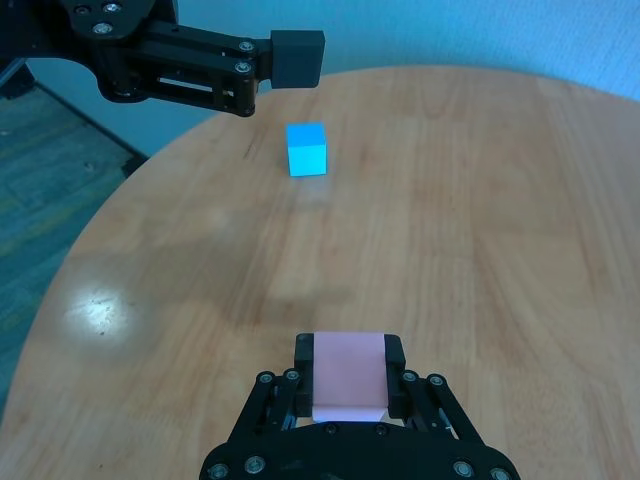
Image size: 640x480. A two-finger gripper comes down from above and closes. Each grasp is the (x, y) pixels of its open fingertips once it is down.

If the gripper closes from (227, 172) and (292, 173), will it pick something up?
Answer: No

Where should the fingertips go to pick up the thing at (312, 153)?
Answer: [[276, 159], [337, 155]]

